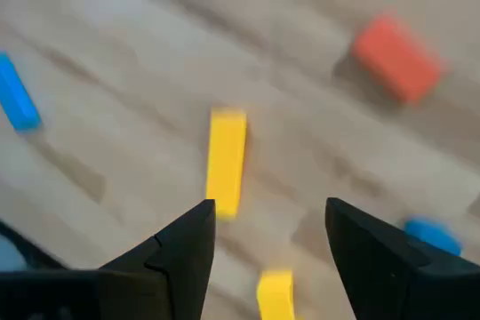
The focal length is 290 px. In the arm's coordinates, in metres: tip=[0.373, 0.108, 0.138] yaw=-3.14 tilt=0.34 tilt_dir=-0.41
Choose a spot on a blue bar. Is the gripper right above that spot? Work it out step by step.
Blue bar: pixel (11, 89)
Spot straight below the gripper: (312, 146)
Error right in the image ≈ -0.312 m
Error up in the image ≈ 0.049 m
Image right, in the arm's axes = (cos(yaw), sin(yaw)) = (cos(-3.14), sin(-3.14)) = (-1.000, -0.002)
Image up, in the arm's axes = (-sin(yaw), cos(yaw)) = (0.002, -1.000)
Move = error right · image right + error up · image up = -0.312 · (-1.000, -0.002) + 0.049 · (0.002, -1.000) = (0.312, -0.048) m
Goal = tip + move = (0.373, 0.108) + (0.312, -0.048) = (0.685, 0.060) m
Distance to move = √(0.312² + (-0.048)²) = 0.316 m
Lined up (within 0.02 m)? 0.316 ≥ 0.02, so no
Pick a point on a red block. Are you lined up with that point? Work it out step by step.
Red block: pixel (398, 56)
Spot straight below the gripper: (312, 146)
Error right in the image ≈ 0.058 m
Error up in the image ≈ 0.070 m
Image right, in the arm's axes = (cos(yaw), sin(yaw)) = (cos(-3.14), sin(-3.14)) = (-1.000, -0.002)
Image up, in the arm's axes = (-sin(yaw), cos(yaw)) = (0.002, -1.000)
Move = error right · image right + error up · image up = 0.058 · (-1.000, -0.002) + 0.070 · (0.002, -1.000) = (-0.058, -0.070) m
Goal = tip + move = (0.373, 0.108) + (-0.058, -0.070) = (0.315, 0.038) m
Distance to move = √((-0.058)² + (-0.070)²) = 0.091 m
Lined up (within 0.02 m)? 0.091 ≥ 0.02, so no
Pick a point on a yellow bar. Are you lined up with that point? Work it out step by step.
Yellow bar: pixel (226, 162)
Spot straight below the gripper: (312, 146)
Error right in the image ≈ -0.071 m
Error up in the image ≈ -0.015 m
Image right, in the arm's axes = (cos(yaw), sin(yaw)) = (cos(-3.14), sin(-3.14)) = (-1.000, -0.002)
Image up, in the arm's axes = (-sin(yaw), cos(yaw)) = (0.002, -1.000)
Move = error right · image right + error up · image up = -0.071 · (-1.000, -0.002) + (-0.015) · (0.002, -1.000) = (0.071, 0.015) m
Goal = tip + move = (0.373, 0.108) + (0.071, 0.015) = (0.444, 0.123) m
Distance to move = √(0.071² + 0.015²) = 0.073 m
Lined up (within 0.02 m)? 0.073 ≥ 0.02, so no
